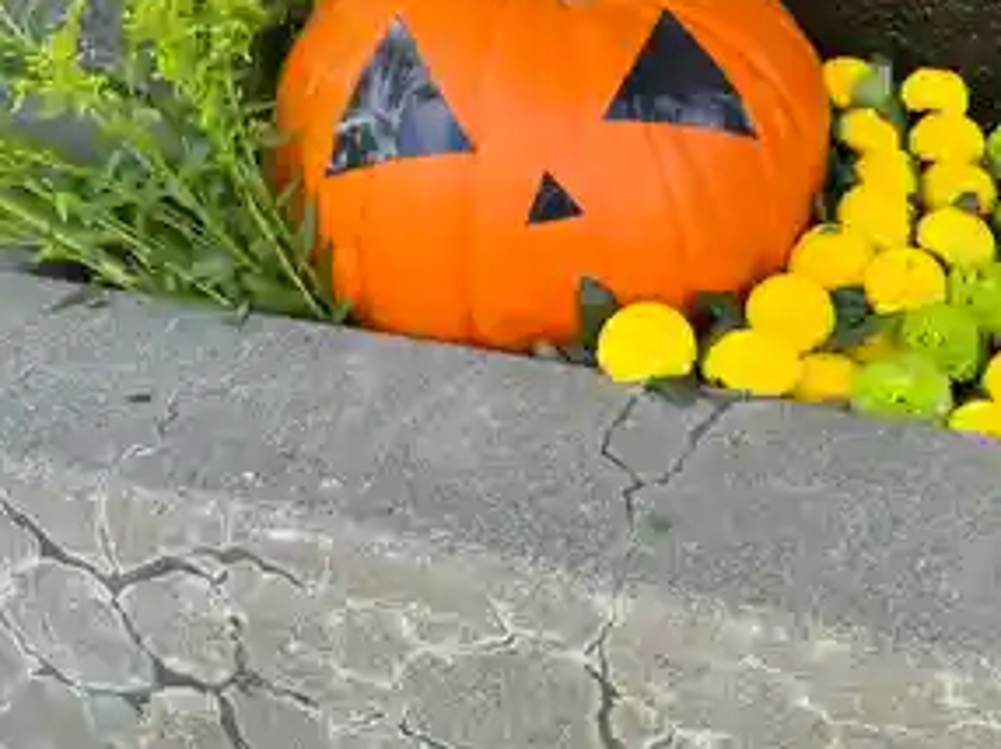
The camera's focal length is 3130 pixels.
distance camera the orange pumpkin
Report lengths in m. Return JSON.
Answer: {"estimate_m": 1.87}
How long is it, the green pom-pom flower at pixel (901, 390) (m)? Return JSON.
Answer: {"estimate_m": 0.06}
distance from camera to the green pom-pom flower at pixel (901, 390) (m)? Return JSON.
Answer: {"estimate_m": 1.82}
